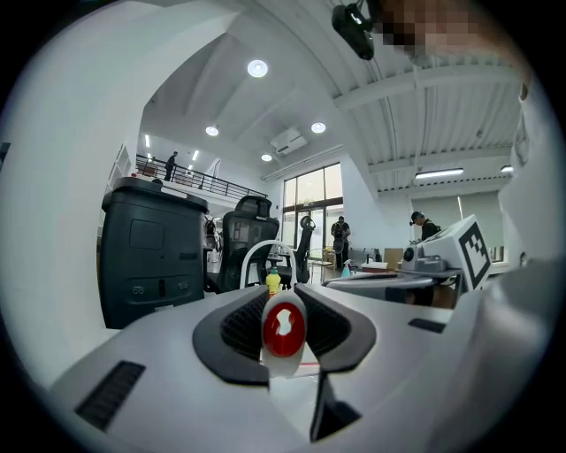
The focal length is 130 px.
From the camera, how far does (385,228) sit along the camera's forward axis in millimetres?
3851

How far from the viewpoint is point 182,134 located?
386.1 cm

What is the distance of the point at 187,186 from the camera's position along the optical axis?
454.4 centimetres

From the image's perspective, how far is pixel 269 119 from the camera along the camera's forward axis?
3.78 m

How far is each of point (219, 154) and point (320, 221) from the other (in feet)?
17.33

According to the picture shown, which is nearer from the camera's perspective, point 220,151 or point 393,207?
point 393,207

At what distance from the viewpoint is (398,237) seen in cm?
354.4

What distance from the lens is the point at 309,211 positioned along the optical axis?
19.907 ft

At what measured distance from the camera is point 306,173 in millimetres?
6287

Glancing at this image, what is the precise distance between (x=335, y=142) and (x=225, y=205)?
16.983 ft

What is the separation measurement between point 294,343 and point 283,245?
39.8 cm

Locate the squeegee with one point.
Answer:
(285, 329)

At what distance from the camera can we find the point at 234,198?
19.630ft

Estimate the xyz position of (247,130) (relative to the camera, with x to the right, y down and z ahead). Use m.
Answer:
(-1.309, -3.462, 4.250)

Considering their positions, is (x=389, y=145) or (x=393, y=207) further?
(x=393, y=207)

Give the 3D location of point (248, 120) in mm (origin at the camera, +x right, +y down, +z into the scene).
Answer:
(-1146, -3521, 3799)

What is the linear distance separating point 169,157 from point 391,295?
260.65 inches

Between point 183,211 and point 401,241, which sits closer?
point 183,211
